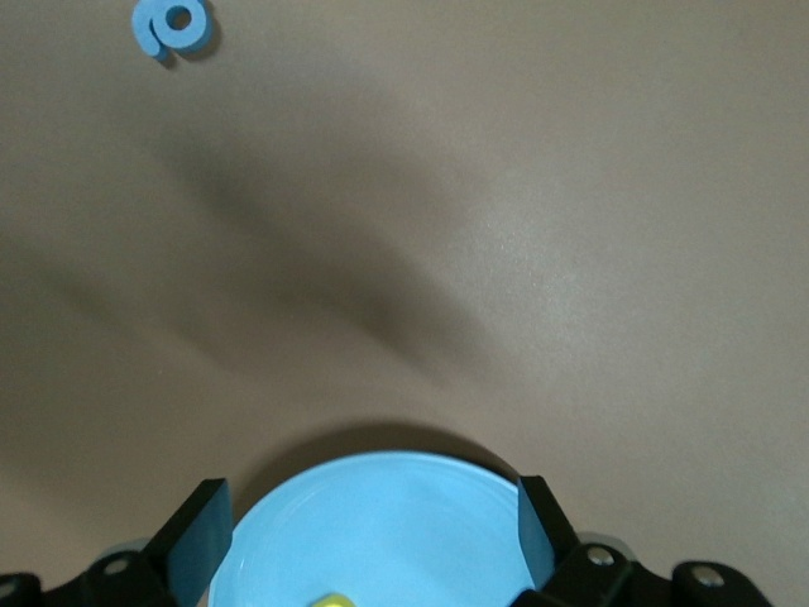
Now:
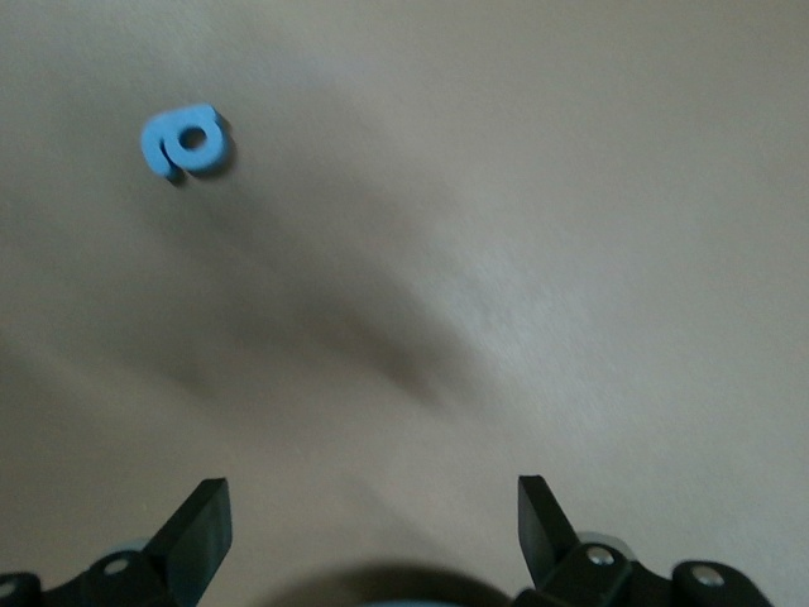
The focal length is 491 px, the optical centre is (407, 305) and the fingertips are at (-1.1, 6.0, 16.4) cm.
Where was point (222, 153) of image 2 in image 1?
[207, 33]
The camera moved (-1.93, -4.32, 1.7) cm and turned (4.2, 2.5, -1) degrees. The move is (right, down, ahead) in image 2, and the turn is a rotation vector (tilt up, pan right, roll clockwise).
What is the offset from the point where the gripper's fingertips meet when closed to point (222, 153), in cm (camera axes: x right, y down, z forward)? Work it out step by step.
Same point in image 1: (207, 33)
Lens distortion: small
With the camera's turn undone = (207, 33) rotated by (-4.2, -2.5, 1) degrees = (194, 70)
Disparity in y = 70 − 153 = -83 px
Pixels from centre = 70 − 305 = -235 px
Depth = (focal length × move down − pixels from centre × move ahead) ÷ disparity = (491 × (-4.32) − (-235) × 1.7) ÷ (-83) = (-2121.12 − (-399.5)) ÷ (-83) = -1721.62 ÷ (-83) = 20.7 cm
Right of the camera = (x − centre x) × depth ÷ focal length = (222 − 407) × 20.7 ÷ 491 = -7.8 cm
Down from the camera = (y − centre y) × depth ÷ focal length = (153 − 305) × 20.7 ÷ 491 = -6.4 cm
Offset = (right, down, depth) − fingertips = (-7.8, -6.4, 20.7) − (-1.1, 6.0, 16.4) = (-6.7, -12.4, 4.3) cm
Between the fingers? no
